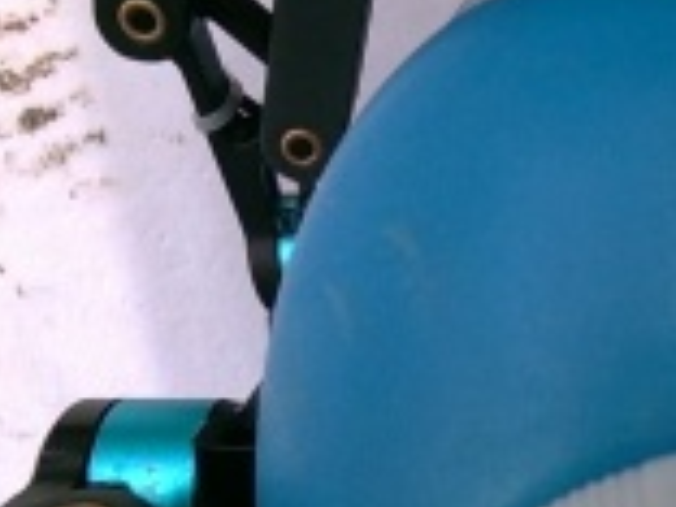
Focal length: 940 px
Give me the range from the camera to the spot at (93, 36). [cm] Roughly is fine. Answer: 27
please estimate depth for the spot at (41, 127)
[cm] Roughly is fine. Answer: 28
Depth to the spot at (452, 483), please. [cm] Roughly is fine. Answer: 8
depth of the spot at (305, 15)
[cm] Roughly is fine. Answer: 11
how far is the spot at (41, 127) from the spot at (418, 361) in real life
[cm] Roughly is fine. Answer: 22
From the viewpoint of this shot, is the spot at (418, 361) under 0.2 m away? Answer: yep
